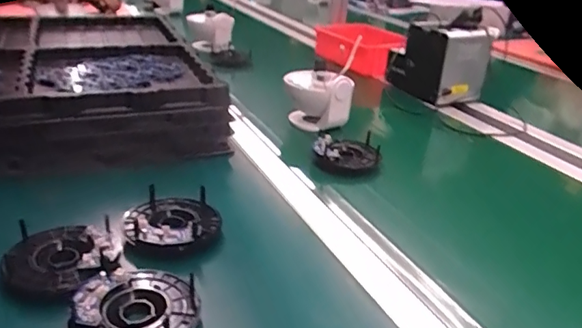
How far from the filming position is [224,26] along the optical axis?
4.945 feet

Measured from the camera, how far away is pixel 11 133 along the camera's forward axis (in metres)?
0.601

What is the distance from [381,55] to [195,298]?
3.311 ft

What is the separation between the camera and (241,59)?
4.347 ft

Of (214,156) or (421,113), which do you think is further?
(421,113)

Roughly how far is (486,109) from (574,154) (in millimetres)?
205

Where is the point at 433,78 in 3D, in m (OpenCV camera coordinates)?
(0.297, -0.178, 1.054)

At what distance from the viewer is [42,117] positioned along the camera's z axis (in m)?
0.628

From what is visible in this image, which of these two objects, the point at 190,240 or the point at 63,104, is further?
the point at 63,104

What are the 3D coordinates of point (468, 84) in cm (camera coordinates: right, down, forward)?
(38.2, -17.2, 108.9)

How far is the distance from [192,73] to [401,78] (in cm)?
50.1

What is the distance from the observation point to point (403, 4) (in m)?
2.662

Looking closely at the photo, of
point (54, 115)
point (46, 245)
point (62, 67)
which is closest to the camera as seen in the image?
point (46, 245)

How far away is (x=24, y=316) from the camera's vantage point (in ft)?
1.428

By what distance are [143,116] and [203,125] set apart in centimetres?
8.6

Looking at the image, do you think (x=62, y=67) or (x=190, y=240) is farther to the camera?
(x=62, y=67)

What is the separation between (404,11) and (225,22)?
143.0 centimetres

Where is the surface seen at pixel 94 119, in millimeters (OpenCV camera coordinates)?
(-262, -60, 673)

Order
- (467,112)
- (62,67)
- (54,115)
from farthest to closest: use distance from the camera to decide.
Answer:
(467,112) → (62,67) → (54,115)

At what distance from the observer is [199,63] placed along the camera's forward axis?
0.849m

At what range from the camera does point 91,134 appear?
665 mm

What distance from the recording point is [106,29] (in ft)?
4.234

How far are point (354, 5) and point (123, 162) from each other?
219.3 centimetres
